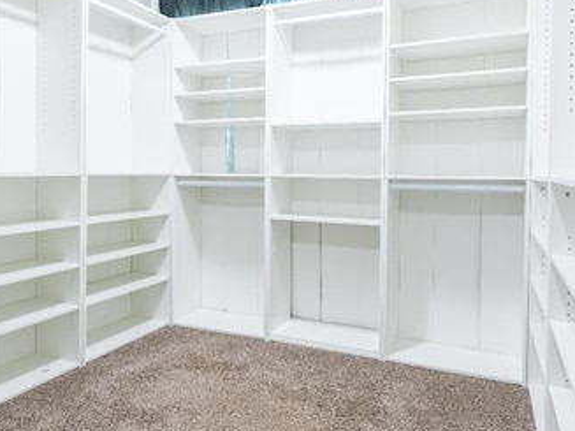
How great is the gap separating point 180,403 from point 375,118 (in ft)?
5.47

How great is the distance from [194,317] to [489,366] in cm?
180

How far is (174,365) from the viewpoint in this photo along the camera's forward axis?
234cm

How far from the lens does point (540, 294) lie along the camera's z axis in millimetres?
1677

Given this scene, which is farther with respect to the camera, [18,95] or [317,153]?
[317,153]

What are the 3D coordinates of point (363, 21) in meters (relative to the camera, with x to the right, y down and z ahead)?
(0.44, -1.14, 2.45)

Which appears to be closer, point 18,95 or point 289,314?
point 18,95

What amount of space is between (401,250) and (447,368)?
653 millimetres

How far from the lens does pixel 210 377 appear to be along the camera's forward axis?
2.20 meters

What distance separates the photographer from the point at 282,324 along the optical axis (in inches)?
109

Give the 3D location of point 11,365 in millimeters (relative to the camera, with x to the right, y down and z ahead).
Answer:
(-1382, 736, 2318)

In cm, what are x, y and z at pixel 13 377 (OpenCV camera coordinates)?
(-129, 75, 219)

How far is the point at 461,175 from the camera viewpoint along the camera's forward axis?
2.24 metres

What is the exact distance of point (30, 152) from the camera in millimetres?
2307

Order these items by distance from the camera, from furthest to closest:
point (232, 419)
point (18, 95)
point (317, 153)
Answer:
1. point (317, 153)
2. point (18, 95)
3. point (232, 419)

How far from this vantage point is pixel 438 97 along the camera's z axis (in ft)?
7.72

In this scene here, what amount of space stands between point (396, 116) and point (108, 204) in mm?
1845

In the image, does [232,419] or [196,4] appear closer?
[232,419]

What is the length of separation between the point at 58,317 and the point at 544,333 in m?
2.27

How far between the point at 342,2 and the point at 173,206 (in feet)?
5.25

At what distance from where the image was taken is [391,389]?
6.75 feet

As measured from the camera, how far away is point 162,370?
7.48ft

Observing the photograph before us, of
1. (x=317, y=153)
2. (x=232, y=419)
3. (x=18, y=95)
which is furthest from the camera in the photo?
(x=317, y=153)
